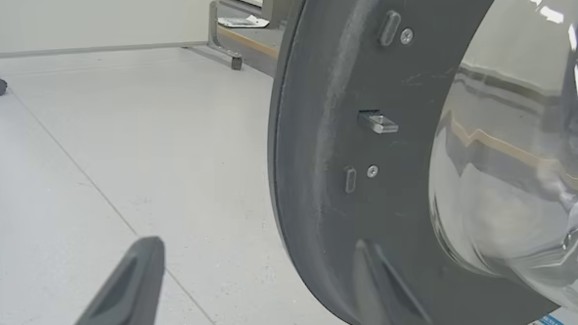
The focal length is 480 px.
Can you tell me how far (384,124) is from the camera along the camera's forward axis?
9.04 inches

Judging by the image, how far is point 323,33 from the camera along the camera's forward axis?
0.209 m

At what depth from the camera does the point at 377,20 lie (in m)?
0.210

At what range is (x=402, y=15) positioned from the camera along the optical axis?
215mm

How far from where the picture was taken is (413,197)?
0.263m

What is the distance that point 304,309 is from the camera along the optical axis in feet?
2.667

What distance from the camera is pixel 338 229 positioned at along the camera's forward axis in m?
0.245

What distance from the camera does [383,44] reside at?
0.214 m

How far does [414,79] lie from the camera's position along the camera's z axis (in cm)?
23.0
